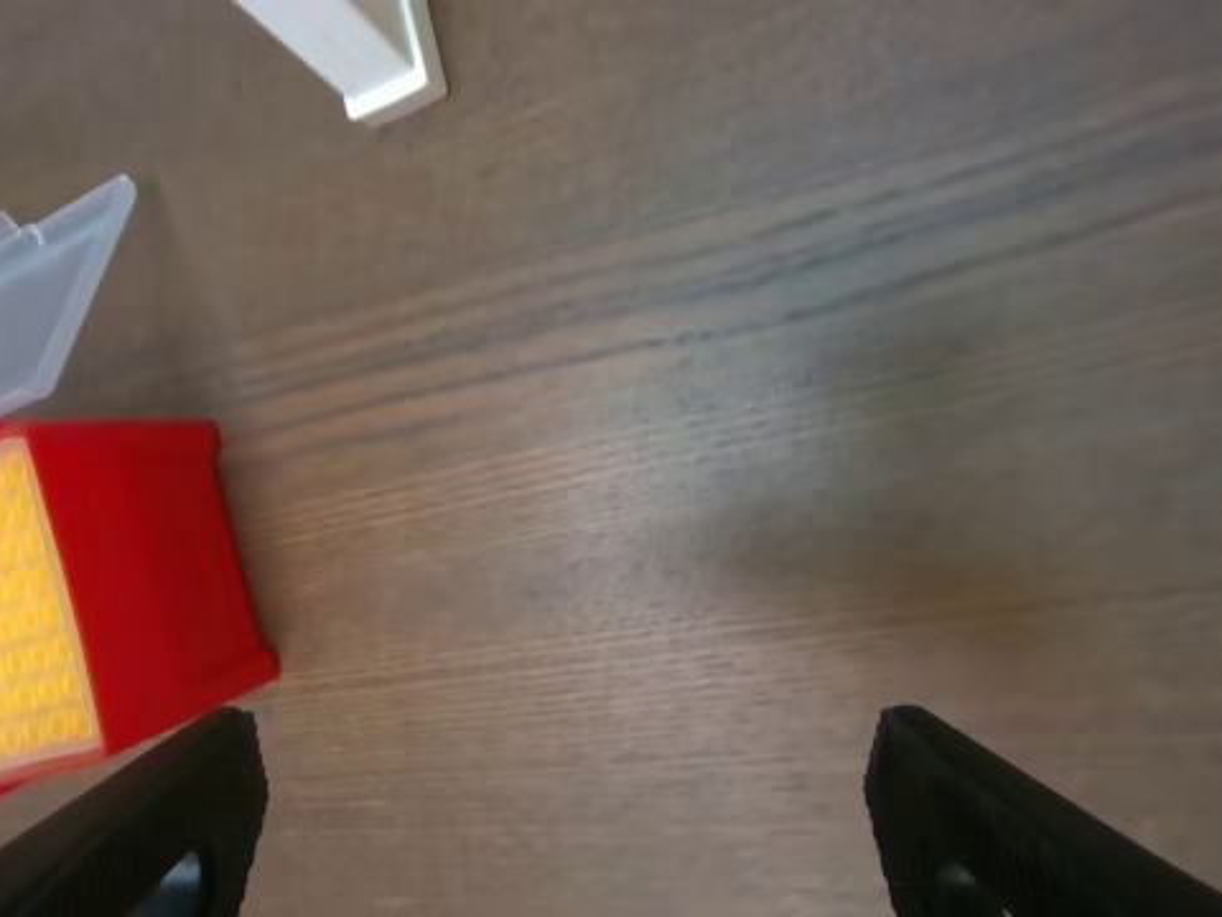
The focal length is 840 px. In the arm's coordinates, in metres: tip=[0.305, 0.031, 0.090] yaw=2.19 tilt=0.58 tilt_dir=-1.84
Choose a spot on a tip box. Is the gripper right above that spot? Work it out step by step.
Tip box: at (8, 612)
Spot straight below the gripper: (741, 572)
Offset right in the image ≈ -0.175 m
Offset up in the image ≈ -0.018 m
Image right, in the arm's axes = (cos(yaw), sin(yaw)) = (cos(2.19), sin(2.19)) = (-0.580, 0.814)
Image up, in the arm's axes = (-sin(yaw), cos(yaw)) = (-0.814, -0.580)
Move = offset right · image right + offset up · image up = -0.175 · (-0.580, 0.814) + (-0.018) · (-0.814, -0.580) = (0.116, -0.132) m
Goal = tip + move = (0.305, 0.031) + (0.116, -0.132) = (0.421, -0.101) m
Length of the move = √(0.116² + (-0.132)²) = 0.176 m
Lined up (within 0.02 m)? 0.176 ≥ 0.02, so no
